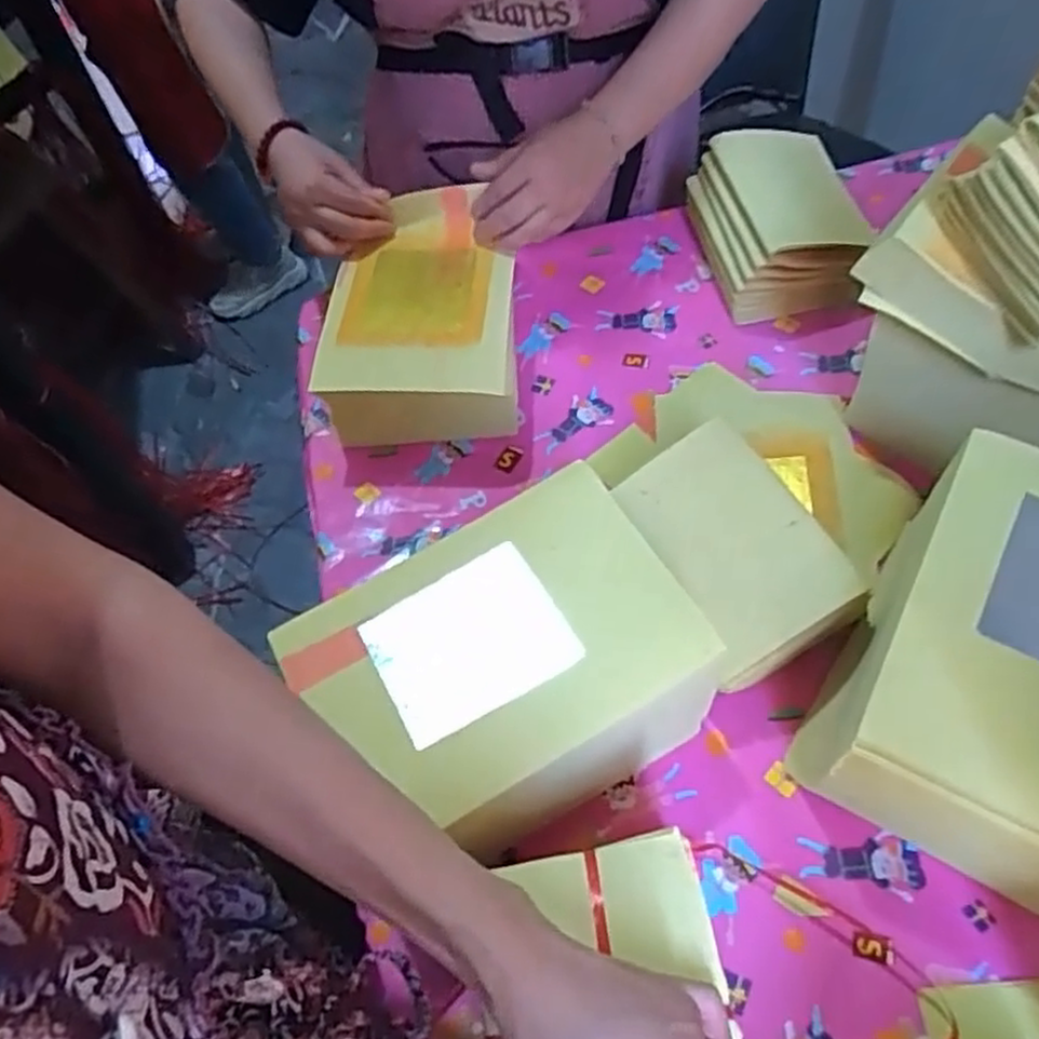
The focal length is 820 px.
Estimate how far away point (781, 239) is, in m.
0.704
